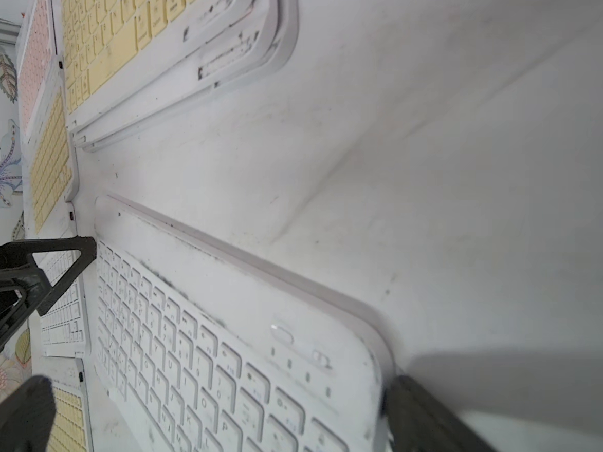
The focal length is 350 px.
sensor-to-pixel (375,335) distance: 111 mm.
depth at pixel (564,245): 84 mm.
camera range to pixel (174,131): 175 mm.
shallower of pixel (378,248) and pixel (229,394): Pixel (378,248).
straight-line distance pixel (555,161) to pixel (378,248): 43 mm.
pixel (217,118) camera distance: 150 mm.
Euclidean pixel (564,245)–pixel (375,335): 49 mm.
